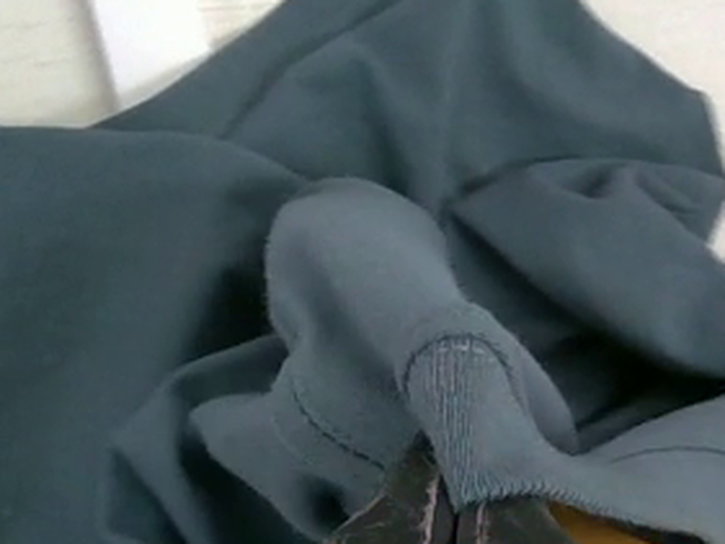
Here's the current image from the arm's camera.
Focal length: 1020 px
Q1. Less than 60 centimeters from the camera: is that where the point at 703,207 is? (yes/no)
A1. yes

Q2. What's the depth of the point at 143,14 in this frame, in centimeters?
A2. 31.0 centimeters

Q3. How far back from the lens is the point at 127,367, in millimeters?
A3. 259 millimeters

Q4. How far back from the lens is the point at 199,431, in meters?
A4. 0.240 meters

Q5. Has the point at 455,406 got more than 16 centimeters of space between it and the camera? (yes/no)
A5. no

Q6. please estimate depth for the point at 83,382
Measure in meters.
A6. 0.260 meters

